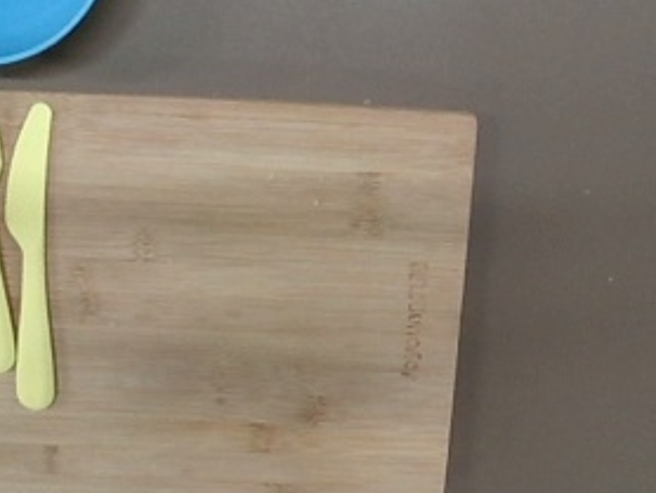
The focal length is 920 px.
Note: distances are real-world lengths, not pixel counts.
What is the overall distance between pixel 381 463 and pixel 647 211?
21.3 cm

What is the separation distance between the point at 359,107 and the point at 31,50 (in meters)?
0.173

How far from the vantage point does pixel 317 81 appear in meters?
0.503

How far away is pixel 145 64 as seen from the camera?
49.6 cm

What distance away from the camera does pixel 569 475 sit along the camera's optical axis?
564 mm

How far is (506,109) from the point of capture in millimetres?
512

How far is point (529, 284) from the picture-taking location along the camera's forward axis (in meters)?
0.535

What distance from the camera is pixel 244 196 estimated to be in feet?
1.646

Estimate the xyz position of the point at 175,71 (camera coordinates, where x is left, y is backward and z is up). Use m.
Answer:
(0.084, -0.498, 0.096)

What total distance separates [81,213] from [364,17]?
18.8 cm

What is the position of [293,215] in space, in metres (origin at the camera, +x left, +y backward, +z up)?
(0.019, -0.506, 0.017)

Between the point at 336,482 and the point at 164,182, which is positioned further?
the point at 336,482

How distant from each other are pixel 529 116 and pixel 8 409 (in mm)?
340

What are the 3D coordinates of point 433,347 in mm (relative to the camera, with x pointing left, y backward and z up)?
(-60, -528, -58)

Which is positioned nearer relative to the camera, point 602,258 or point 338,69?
point 338,69

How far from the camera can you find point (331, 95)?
0.505 m

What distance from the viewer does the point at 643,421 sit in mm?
558

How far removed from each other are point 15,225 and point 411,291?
0.223 m

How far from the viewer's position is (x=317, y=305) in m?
0.518

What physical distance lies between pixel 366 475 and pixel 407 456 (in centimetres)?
2.6

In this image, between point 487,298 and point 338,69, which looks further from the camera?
point 487,298
